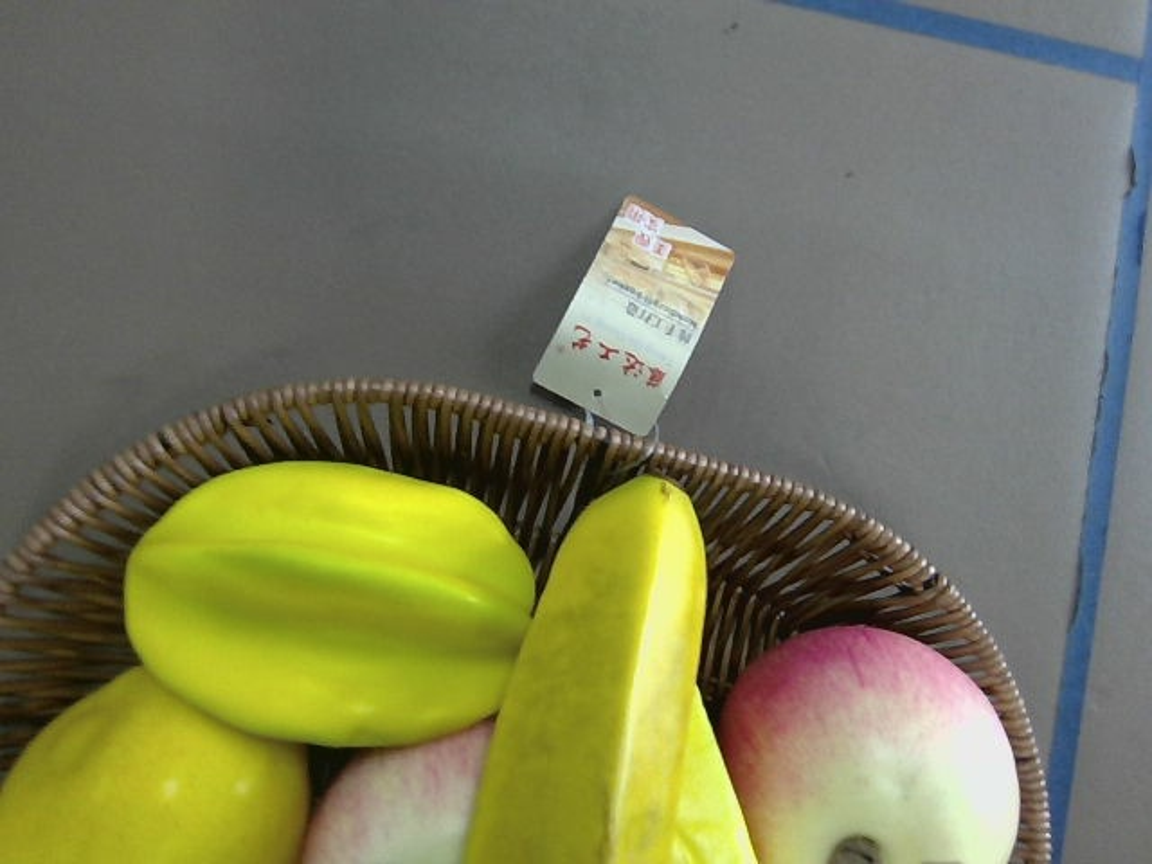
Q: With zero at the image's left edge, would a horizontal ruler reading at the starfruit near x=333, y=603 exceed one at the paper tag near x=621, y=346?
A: No
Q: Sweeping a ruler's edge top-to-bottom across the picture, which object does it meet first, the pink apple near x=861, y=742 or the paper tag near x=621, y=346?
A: The paper tag
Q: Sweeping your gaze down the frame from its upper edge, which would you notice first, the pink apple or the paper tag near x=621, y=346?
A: The paper tag
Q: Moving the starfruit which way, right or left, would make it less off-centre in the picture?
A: Right
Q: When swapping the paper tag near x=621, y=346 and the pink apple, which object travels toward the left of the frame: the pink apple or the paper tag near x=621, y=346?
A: The pink apple
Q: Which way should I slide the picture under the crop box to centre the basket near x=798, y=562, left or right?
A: Left
